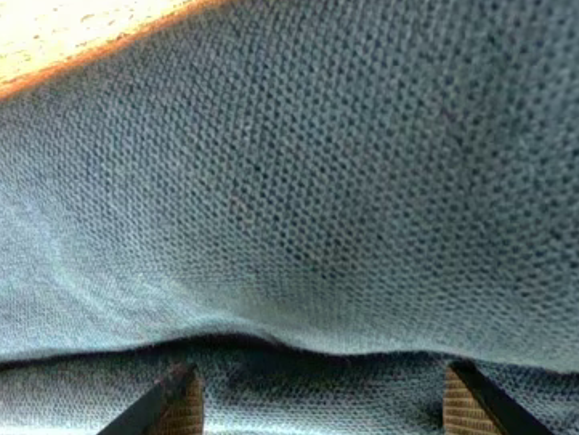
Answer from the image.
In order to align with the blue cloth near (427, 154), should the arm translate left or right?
Right

